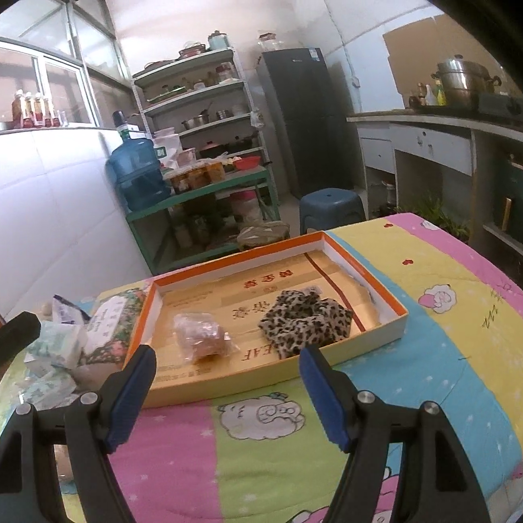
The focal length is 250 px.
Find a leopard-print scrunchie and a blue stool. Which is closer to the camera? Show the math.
Leopard-print scrunchie: pixel (307, 322), depth ~ 22.0 cm
Blue stool: pixel (331, 204), depth ~ 97.3 cm
Depths: 22.0 < 97.3
Closer: leopard-print scrunchie
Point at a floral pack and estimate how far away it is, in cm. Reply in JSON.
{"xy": [116, 322], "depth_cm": 28.6}
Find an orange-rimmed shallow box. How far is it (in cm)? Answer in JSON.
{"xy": [389, 300], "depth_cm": 22.2}
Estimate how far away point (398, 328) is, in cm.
19.6
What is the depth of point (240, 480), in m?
0.15
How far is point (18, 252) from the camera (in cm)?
50.1
